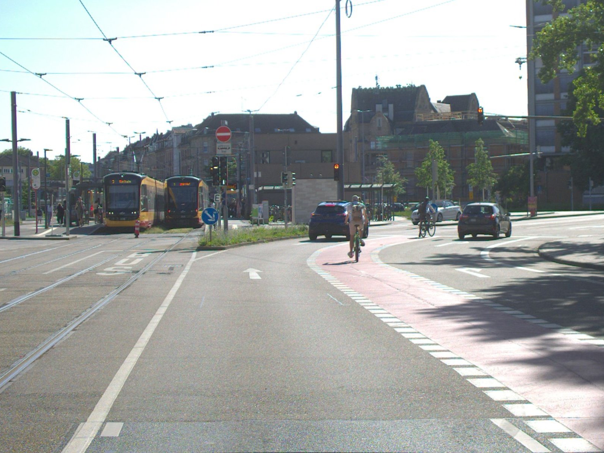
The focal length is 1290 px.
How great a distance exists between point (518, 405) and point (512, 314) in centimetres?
846

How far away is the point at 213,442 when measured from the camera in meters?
8.65

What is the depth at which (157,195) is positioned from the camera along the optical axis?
74956mm

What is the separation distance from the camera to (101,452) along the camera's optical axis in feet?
26.4

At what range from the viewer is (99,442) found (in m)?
8.51

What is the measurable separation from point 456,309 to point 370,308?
4.29ft

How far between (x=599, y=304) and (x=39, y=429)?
42.9 feet

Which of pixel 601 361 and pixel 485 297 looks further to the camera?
pixel 485 297

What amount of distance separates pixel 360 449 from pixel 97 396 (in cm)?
307

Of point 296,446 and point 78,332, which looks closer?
point 296,446

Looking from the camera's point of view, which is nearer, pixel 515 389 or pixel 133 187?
pixel 515 389

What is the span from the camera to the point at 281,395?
10.5 metres

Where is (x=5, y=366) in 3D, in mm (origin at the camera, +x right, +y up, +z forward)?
(-2880, -1355, 12586)

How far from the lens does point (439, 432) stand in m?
8.90

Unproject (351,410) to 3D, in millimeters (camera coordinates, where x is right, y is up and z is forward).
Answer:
(374, -1377, 9737)

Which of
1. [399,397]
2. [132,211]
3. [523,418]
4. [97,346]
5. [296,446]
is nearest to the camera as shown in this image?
[296,446]

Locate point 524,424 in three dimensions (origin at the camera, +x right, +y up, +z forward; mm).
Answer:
(1571, -1389, 9119)

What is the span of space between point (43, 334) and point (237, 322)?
8.79 ft

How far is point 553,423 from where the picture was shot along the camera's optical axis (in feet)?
29.9

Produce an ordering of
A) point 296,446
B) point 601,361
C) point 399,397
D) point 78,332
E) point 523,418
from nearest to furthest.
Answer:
point 296,446, point 523,418, point 399,397, point 601,361, point 78,332

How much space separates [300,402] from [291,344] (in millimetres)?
4480

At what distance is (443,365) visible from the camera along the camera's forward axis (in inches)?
488

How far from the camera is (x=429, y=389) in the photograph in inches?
427
